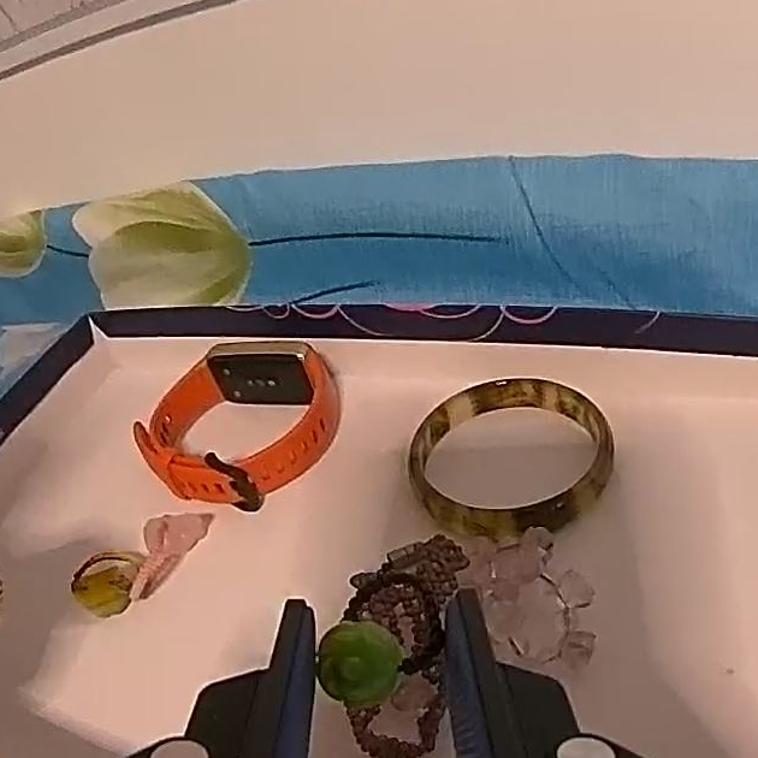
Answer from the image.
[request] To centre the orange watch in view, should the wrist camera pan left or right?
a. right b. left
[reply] b
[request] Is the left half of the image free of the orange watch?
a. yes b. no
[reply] b
